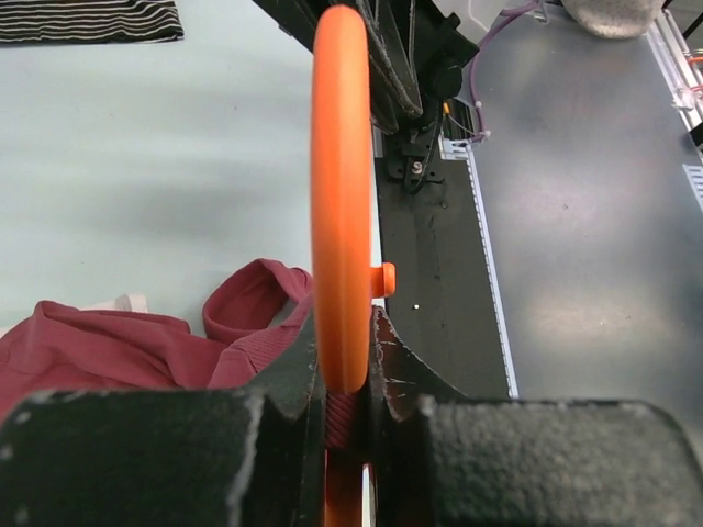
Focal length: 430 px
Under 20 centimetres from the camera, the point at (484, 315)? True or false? False
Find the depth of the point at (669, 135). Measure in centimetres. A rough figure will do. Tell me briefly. In camera coordinates, the point at (669, 135) has a depth of 64 centimetres.
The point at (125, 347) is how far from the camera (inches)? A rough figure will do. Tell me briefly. The point at (125, 347) has a depth from the camera of 13 inches.
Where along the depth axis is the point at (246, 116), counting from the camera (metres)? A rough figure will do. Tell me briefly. From the viewpoint of this photo, the point at (246, 116) is 0.50 metres away.
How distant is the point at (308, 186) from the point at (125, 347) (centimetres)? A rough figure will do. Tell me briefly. The distance separating the point at (125, 347) and the point at (308, 186) is roughly 25 centimetres.
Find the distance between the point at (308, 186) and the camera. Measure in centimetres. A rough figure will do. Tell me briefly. Looking through the camera, the point at (308, 186) is about 48 centimetres away.
